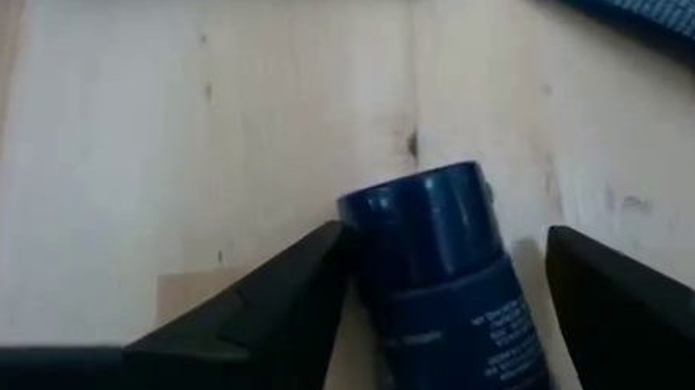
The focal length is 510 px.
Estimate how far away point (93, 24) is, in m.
0.11
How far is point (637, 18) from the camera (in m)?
0.12
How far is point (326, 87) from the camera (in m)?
0.11
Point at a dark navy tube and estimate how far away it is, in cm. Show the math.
Position in the image: (469, 376)
Opposite edges: (377, 333), (522, 297)
Span in the image = √((522 - 377)² + (333 - 297)²) = 149 px
Physical span ≈ 2.5 cm
Distance from the camera = focal length · physical span / span in the image = 510 · 2.5 / 149 = 8.6 cm
